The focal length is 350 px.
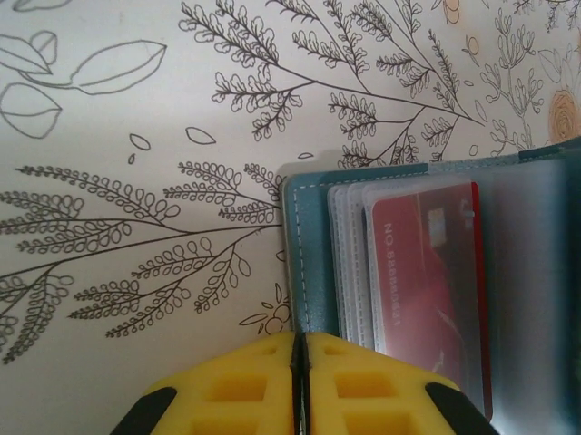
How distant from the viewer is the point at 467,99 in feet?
0.454

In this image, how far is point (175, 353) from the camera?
0.258 ft

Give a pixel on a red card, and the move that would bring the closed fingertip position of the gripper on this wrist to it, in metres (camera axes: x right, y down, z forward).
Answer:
(423, 299), offset (0.032, -0.013, -0.001)

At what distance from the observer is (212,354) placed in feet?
0.274

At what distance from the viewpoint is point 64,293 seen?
0.067m

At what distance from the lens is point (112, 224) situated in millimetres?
71

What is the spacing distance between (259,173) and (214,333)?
0.133 ft

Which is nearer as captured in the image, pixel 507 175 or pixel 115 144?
pixel 115 144

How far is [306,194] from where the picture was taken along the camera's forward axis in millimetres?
91

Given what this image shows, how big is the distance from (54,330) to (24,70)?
0.048 meters

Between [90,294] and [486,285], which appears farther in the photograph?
[486,285]

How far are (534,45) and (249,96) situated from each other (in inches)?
6.23

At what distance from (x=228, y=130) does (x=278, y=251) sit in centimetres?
3.3

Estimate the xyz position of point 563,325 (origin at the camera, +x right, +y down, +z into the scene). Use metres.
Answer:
(0.074, 0.030, 0.097)

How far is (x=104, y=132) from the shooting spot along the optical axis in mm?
70

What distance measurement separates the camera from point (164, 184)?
77mm

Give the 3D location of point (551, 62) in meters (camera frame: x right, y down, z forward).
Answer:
(0.131, -0.079, 0.178)
